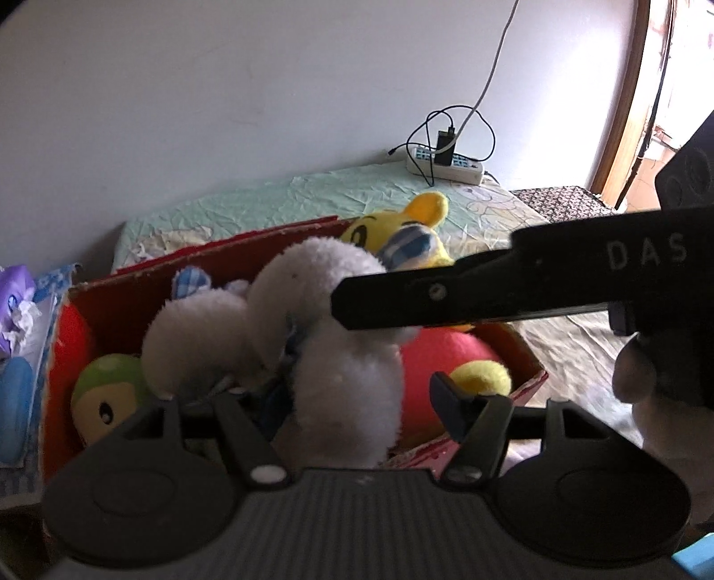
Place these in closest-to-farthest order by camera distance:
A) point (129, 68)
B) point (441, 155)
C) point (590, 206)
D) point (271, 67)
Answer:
point (129, 68), point (271, 67), point (441, 155), point (590, 206)

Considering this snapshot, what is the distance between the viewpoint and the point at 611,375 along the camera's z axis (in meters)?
0.311

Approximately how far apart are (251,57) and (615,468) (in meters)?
0.656

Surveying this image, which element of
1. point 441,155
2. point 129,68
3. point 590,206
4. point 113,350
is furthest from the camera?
point 590,206

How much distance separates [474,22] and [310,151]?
0.490 metres

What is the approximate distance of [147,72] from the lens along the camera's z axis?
0.361m

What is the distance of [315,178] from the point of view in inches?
24.37

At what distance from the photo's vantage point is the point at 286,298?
13.0 cm

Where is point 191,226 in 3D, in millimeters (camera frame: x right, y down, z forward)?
(-287, -115, 477)

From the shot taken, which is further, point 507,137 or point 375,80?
point 507,137

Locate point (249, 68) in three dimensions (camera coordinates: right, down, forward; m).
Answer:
(-0.209, -0.401, 0.453)

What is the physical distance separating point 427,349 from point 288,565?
0.153 meters

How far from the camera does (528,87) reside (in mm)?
718

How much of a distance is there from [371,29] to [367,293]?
611 mm

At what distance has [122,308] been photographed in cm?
21.1

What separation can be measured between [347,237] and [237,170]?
45.5 cm

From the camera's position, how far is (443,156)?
0.623 m

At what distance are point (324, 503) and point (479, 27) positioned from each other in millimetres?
858

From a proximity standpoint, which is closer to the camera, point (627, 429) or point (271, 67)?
point (627, 429)

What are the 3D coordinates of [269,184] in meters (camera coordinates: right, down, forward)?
(-0.190, -0.217, 0.593)

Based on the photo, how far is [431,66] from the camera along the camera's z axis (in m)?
0.572

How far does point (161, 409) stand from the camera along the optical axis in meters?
0.079

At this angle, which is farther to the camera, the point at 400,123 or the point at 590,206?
the point at 590,206
